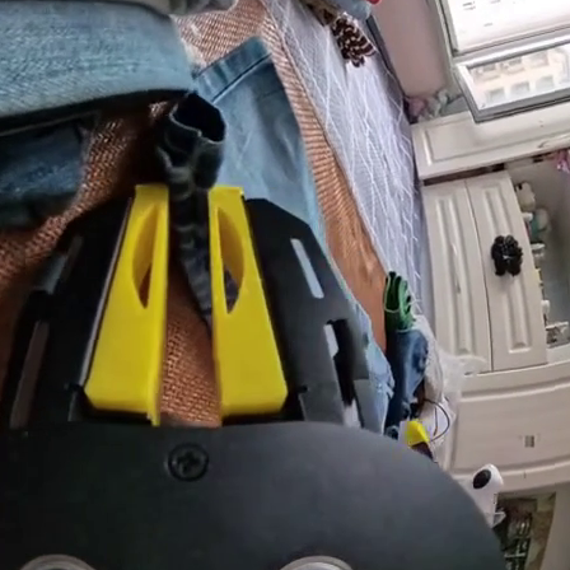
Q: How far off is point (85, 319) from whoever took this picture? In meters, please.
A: 0.072
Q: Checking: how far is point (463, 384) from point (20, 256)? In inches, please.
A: 72.3
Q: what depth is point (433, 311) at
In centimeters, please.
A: 181.1
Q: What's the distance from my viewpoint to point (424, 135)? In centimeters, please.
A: 220.7
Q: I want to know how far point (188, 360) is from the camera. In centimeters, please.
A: 22.5
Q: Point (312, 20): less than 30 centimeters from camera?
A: No.
